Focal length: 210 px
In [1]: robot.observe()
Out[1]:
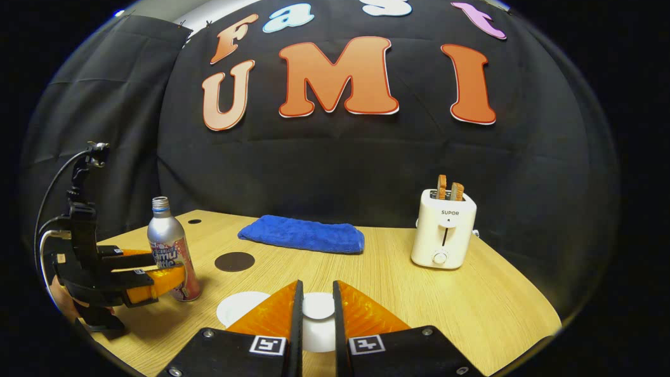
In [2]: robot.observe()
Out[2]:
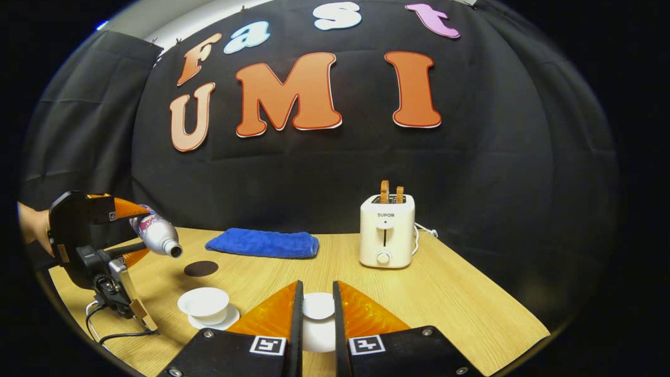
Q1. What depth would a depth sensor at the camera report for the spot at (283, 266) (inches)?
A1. 18.0 in.

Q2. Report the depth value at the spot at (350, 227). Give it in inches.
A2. 25.6 in.

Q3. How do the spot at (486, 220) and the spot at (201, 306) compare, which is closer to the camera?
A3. The spot at (201, 306).

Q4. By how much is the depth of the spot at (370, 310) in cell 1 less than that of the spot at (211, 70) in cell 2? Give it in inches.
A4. 20.7 in.

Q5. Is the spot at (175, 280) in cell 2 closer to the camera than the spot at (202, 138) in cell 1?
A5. Yes.

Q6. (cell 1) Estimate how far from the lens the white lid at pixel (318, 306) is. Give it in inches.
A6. 4.3 in.

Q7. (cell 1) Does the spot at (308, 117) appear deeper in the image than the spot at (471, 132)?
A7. Yes.

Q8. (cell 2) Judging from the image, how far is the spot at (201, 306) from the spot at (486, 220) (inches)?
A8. 30.2 in.

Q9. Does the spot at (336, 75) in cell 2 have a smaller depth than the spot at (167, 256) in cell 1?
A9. No.

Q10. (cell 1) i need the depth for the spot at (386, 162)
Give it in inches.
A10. 22.1 in.

